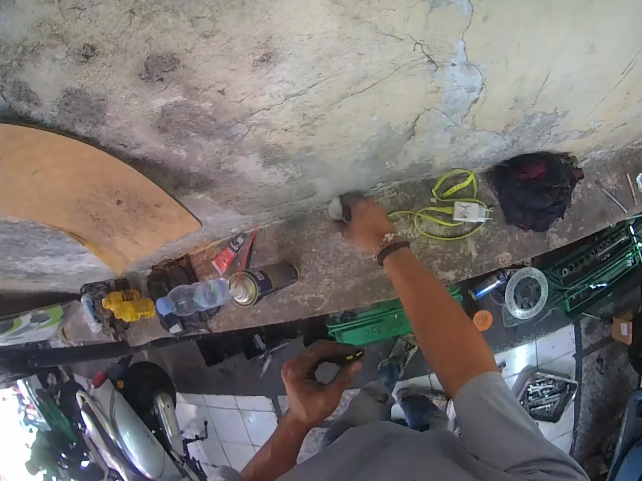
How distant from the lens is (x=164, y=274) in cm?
75.7

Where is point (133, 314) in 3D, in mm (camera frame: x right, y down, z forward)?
(-591, 230, 723)

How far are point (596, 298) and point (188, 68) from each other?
161.7 centimetres

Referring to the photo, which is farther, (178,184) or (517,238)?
(517,238)

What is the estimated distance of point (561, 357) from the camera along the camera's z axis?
1024mm

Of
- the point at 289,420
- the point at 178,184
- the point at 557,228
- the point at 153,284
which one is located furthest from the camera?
the point at 153,284

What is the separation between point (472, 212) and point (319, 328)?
894mm

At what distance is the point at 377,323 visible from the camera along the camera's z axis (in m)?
1.171

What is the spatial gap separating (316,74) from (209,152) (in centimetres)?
16.4

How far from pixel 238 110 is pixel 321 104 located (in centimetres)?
8.7

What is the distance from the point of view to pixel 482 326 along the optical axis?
3.489ft

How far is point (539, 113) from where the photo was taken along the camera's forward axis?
0.934 feet

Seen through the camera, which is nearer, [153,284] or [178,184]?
[178,184]

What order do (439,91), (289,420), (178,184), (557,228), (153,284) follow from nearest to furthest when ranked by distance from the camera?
(439,91)
(289,420)
(178,184)
(557,228)
(153,284)

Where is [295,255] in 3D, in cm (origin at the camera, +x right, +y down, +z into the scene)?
(-5.9, 3.6, 65.7)

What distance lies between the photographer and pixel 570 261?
89.7 cm

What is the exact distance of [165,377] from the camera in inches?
63.89

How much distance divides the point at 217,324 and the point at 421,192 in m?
0.624

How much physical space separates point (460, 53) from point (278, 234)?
54.7cm

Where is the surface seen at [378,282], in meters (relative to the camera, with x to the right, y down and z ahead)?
(0.123, 0.091, 0.603)

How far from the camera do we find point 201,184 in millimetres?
396

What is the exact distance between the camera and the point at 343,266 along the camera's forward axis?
2.054 feet

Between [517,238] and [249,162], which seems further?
[517,238]
